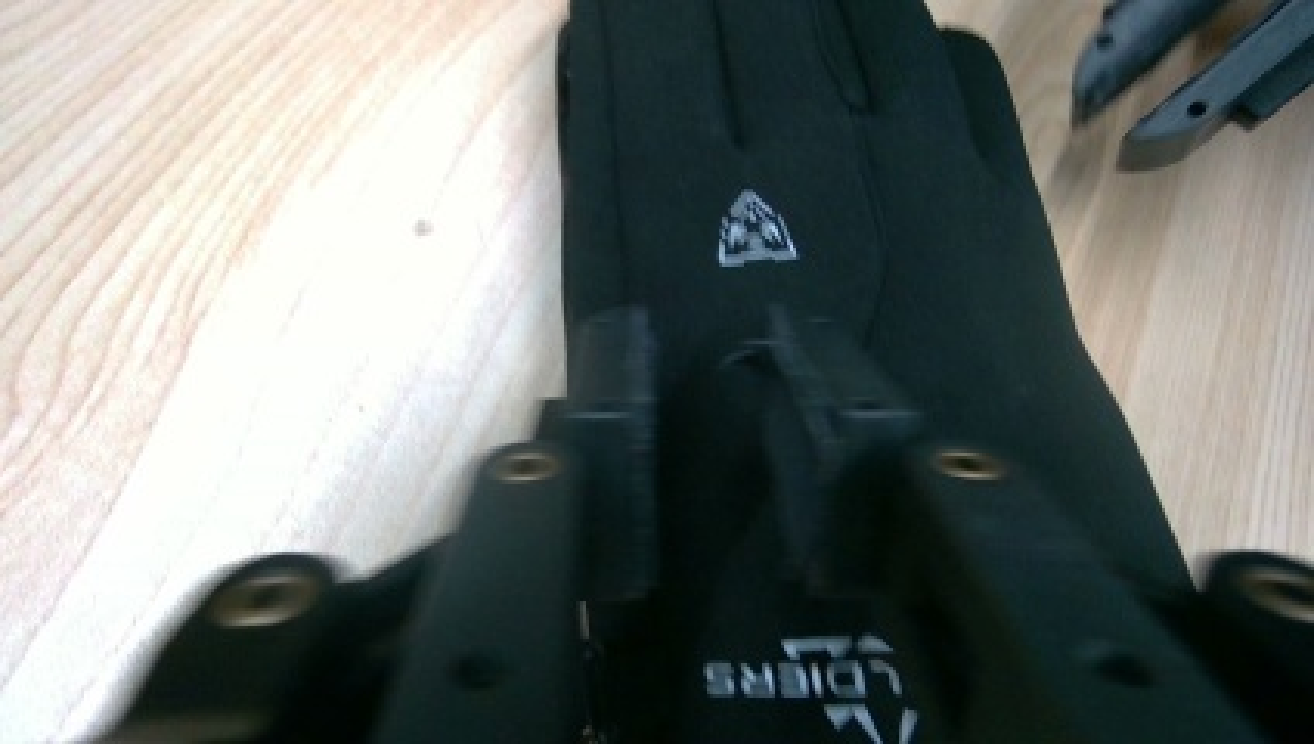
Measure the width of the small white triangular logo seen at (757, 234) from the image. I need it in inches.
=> About 0.5 inches, judging by the image.
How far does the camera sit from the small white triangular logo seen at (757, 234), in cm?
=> It's roughly 12.9 centimetres from the lens.
